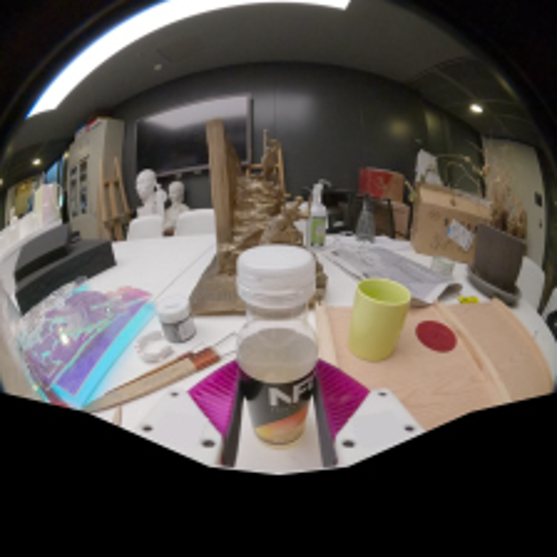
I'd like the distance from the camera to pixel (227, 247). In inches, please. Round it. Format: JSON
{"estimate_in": 18}
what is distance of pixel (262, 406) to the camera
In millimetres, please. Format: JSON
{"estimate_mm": 114}
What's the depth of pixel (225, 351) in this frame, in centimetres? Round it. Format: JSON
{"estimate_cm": 30}
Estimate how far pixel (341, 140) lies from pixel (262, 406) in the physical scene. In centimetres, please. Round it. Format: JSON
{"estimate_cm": 255}
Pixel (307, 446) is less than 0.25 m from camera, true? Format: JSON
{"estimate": true}
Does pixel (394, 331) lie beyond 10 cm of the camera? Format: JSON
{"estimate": true}
